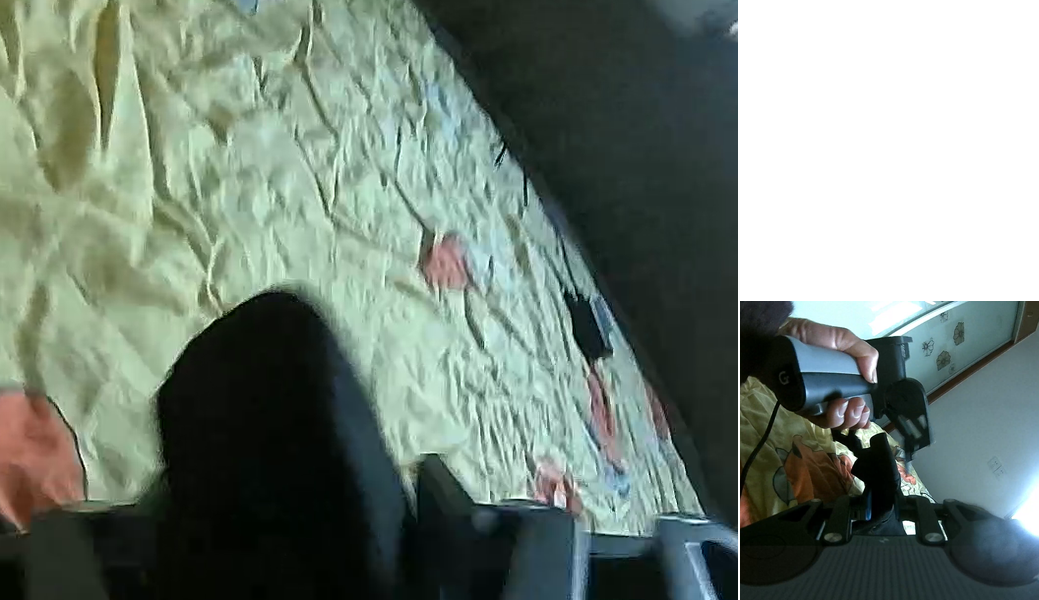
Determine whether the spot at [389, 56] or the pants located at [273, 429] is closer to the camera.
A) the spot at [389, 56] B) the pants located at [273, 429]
B

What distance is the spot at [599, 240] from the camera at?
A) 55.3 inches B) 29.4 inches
A

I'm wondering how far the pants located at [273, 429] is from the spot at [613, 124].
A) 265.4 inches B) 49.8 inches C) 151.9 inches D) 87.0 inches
B

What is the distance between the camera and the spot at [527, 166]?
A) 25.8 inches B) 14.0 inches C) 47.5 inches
C

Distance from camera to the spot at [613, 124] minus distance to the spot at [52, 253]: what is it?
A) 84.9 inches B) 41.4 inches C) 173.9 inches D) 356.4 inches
B

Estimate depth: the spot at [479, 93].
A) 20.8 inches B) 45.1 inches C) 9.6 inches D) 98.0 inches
B

